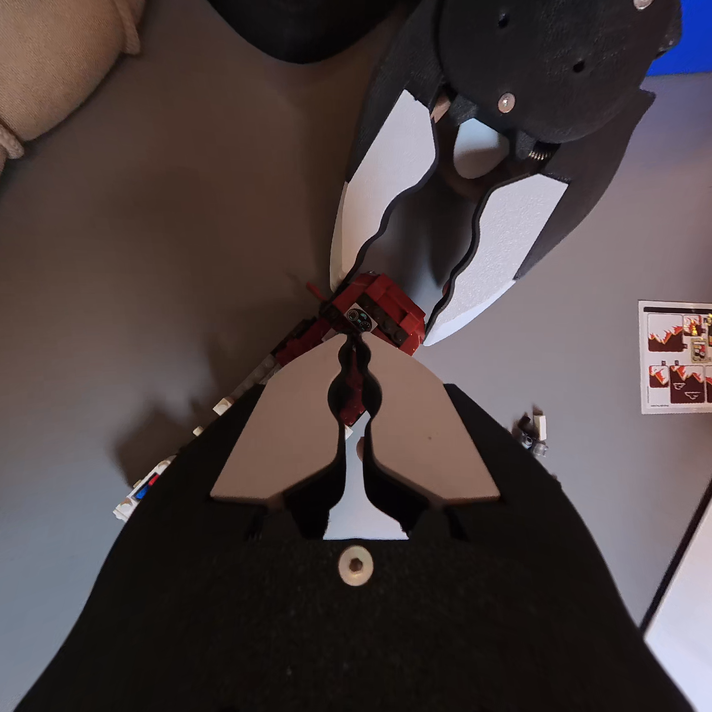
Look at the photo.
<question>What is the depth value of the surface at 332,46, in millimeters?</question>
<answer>187 millimeters</answer>
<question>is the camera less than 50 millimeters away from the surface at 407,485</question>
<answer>Nope</answer>
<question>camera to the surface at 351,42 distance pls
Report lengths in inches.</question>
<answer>7.6 inches</answer>
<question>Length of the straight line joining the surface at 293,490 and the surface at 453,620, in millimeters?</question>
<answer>36 millimeters</answer>
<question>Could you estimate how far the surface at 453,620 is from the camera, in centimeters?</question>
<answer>4.3 centimeters</answer>
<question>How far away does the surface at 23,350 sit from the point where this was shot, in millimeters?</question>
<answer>160 millimeters</answer>
